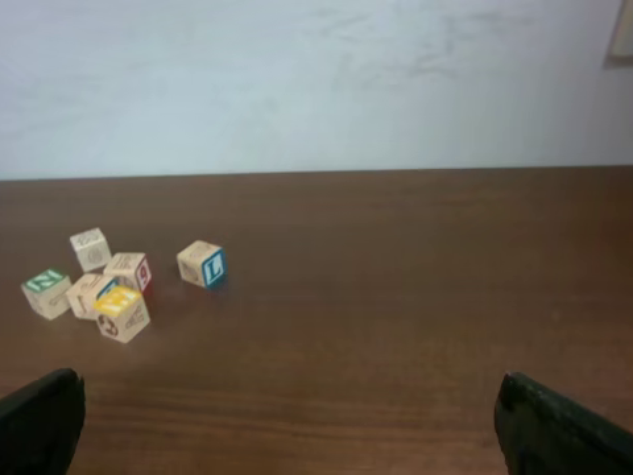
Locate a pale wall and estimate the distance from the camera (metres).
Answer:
(292, 79), 0.566 metres

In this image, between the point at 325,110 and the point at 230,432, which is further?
the point at 325,110

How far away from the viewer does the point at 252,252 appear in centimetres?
45.5

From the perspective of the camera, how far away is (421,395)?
0.974ft

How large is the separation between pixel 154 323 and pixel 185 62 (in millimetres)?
365

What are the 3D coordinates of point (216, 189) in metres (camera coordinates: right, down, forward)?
(-0.140, -0.068, 0.594)

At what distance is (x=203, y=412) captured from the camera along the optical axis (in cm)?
28.6

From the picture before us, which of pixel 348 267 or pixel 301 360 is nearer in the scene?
pixel 301 360

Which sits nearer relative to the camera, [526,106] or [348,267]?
[348,267]

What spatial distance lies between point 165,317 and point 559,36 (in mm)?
556

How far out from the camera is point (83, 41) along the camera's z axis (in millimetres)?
543

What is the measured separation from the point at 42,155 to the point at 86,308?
0.397m

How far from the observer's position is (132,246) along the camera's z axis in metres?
0.471

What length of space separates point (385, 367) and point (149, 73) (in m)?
0.488

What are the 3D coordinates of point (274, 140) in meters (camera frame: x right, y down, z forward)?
(-0.060, -0.139, 0.610)

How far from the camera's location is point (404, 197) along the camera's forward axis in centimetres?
55.5

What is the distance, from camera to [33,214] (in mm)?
547

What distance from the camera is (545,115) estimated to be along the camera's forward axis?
1.923ft
